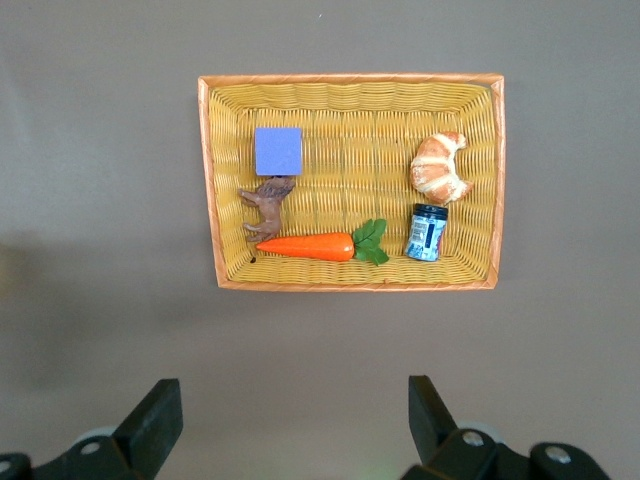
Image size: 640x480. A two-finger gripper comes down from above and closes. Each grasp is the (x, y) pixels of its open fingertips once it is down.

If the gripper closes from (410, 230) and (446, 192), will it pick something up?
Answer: No

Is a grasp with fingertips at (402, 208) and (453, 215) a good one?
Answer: Yes

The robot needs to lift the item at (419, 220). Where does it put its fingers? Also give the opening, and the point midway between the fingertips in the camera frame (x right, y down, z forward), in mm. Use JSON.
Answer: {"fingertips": [[402, 227], [445, 234]], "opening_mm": 65, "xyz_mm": [151, -16, 576]}

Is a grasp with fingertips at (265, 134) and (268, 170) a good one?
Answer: No

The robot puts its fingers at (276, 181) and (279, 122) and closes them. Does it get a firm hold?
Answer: Yes

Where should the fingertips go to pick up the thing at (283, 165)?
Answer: [[252, 152], [310, 152]]

